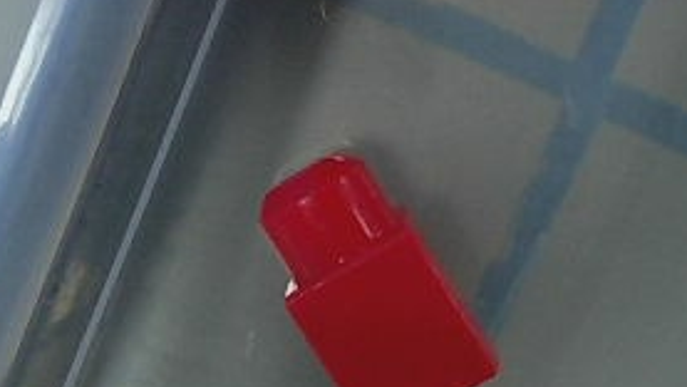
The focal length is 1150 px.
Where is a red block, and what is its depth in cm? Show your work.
Pixel: (373, 303)
Endpoints: (305, 333), (427, 253)
Apparent size = sqrt((427 - 305)**2 + (333 - 253)**2) = 146 px
Physical size ~ 3.0 cm
Distance = focal length * physical size / apparent size = 1150 * 3.0 / 146 = 23.6 cm
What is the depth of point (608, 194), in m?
0.274
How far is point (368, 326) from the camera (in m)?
0.238
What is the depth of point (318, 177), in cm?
24.4
